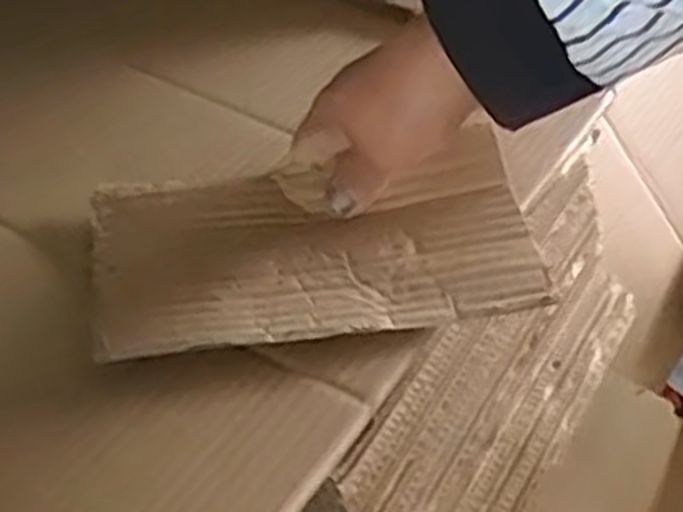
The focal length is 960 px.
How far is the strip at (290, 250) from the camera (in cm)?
46.7
